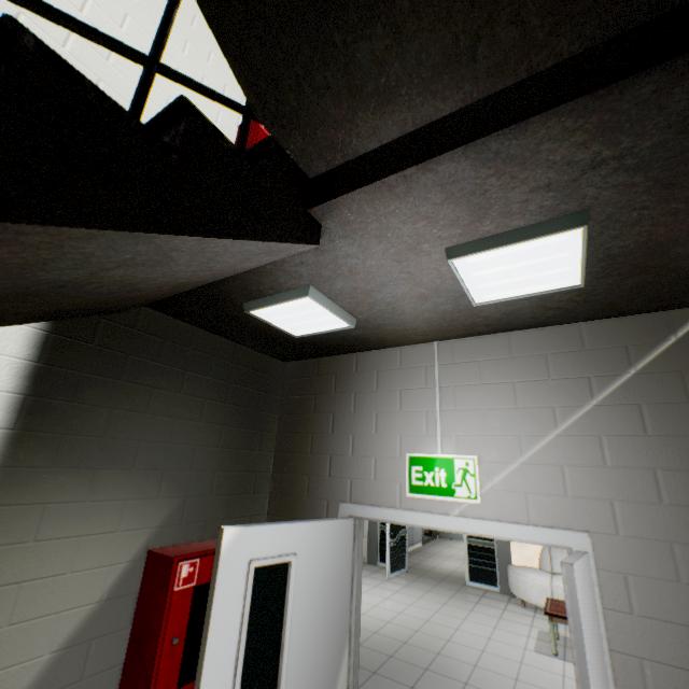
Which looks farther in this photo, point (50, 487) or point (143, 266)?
point (50, 487)

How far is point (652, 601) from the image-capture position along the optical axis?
1.62m

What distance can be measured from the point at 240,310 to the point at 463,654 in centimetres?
583

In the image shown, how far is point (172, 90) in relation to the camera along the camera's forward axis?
2.66 m

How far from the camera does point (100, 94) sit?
2.37ft

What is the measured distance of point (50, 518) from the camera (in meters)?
1.72

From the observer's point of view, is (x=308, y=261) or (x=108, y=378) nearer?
(x=308, y=261)

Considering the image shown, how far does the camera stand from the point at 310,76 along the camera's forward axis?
1.01 metres

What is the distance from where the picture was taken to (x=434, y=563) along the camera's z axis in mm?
9562

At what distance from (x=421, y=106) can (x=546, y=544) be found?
2224 mm

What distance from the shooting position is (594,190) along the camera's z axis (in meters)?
1.15

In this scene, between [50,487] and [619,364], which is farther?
[619,364]

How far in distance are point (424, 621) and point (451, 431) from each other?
5.47 meters

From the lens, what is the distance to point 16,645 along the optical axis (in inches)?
61.5

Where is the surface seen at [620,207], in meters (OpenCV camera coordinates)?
(0.98, -0.49, 1.22)

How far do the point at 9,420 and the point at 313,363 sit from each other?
79.6 inches

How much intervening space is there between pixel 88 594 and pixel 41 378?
1.16 metres

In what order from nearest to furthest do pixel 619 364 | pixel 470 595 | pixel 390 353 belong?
pixel 619 364 < pixel 390 353 < pixel 470 595

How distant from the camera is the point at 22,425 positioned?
1.67m

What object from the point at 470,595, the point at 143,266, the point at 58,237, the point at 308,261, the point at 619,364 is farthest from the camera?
the point at 470,595

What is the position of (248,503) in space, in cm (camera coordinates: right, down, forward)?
(-77, 127, 277)

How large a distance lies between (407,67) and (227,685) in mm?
2680

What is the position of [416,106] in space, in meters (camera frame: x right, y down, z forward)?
(0.22, -0.74, 1.08)
